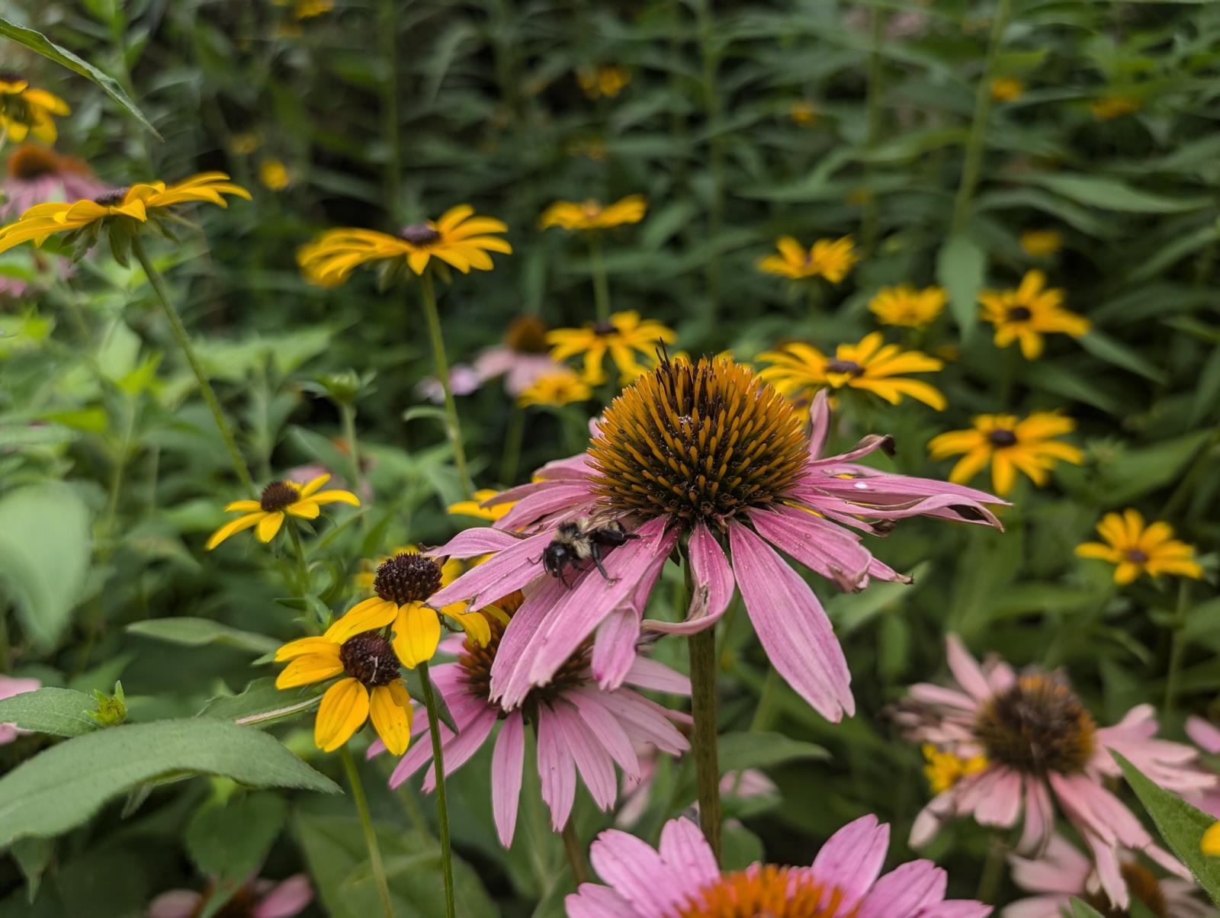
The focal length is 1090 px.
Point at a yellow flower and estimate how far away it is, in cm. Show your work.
Position in the image: (406, 245)
Endpoints: (296, 260), (506, 229)
Apparent size = √((506 − 296)² + (260 − 229)²) = 212 px
Actual size ≈ 5.4 cm
Depth = focal length × actual size ÷ apparent size = 1090 × 5.4 ÷ 212 = 27.8 cm
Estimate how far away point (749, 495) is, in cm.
20.1
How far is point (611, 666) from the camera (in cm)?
17.1
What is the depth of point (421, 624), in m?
0.191
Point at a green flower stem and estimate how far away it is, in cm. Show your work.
Position in the image: (193, 364)
Endpoints: (134, 237), (254, 493)
Apparent size = √((254 − 134)² + (493 − 237)²) = 283 px
Actual size ≈ 6.3 cm
Depth = focal length × actual size ÷ apparent size = 1090 × 6.3 ÷ 283 = 24.3 cm
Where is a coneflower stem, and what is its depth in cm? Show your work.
Position in the image: (705, 725)
Endpoints: (688, 560), (717, 862)
Apparent size = √((717 − 688)² + (862 − 560)²) = 303 px
Actual size ≈ 5.4 cm
Depth = focal length × actual size ÷ apparent size = 1090 × 5.4 ÷ 303 = 19.4 cm
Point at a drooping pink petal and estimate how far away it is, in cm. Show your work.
Position in the image: (792, 627)
Endpoints: (733, 521), (841, 717)
Apparent size = √((841 − 733)² + (717 − 521)²) = 224 px
Actual size ≈ 3.6 cm
Depth = focal length × actual size ÷ apparent size = 1090 × 3.6 ÷ 224 = 17.5 cm
